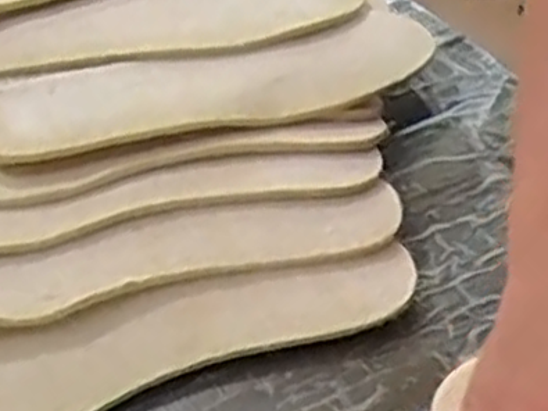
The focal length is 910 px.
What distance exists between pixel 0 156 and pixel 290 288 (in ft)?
0.566

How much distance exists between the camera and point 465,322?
0.432m

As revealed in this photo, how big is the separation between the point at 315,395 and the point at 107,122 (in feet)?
0.628

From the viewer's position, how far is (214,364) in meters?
0.427

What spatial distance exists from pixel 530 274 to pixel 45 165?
0.262 meters

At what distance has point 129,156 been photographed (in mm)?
487

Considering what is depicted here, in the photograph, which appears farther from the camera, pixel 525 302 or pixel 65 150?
pixel 65 150

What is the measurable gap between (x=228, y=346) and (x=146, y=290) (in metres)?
0.051

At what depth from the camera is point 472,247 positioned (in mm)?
468

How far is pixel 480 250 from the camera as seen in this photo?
0.467 meters

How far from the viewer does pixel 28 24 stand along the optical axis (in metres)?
0.560

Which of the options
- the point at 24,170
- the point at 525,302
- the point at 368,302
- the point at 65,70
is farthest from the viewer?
the point at 65,70

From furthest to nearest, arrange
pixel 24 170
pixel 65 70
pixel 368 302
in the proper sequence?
pixel 65 70 → pixel 24 170 → pixel 368 302

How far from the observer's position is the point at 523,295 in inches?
13.42

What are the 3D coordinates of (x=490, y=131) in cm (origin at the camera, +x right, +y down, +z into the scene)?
(12.5, -4.3, 53.1)

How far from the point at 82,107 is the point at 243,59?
0.097 metres

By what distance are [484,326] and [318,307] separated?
0.078 m

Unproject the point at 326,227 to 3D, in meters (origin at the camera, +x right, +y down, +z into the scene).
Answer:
(0.026, 0.011, 0.459)

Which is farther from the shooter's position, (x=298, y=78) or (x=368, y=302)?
(x=298, y=78)

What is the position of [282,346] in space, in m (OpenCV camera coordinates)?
(0.004, 0.065, 0.424)

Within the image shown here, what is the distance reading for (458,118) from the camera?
54.4cm

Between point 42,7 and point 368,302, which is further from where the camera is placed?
point 42,7

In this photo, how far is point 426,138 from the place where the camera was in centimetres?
53.6
